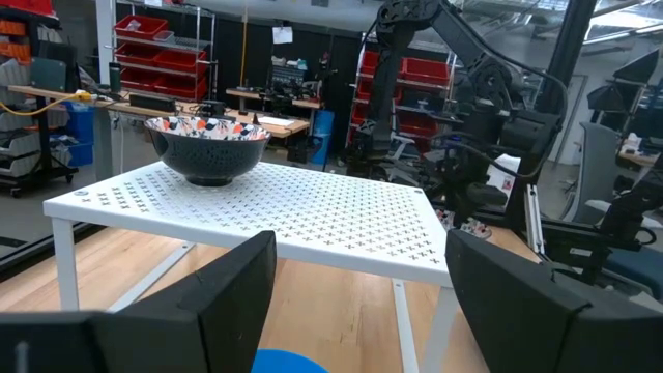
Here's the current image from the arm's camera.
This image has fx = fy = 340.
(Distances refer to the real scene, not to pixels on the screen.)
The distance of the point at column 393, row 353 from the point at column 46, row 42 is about 2.66 metres.
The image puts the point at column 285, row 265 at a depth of 0.46 metres.
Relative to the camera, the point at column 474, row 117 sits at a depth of 0.56 metres.
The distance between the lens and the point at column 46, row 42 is 2.00 metres.
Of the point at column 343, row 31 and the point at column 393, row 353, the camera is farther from the point at column 343, row 31.
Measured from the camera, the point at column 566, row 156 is 3.50 metres away.
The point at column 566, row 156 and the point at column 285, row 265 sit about 3.97 metres from each other.
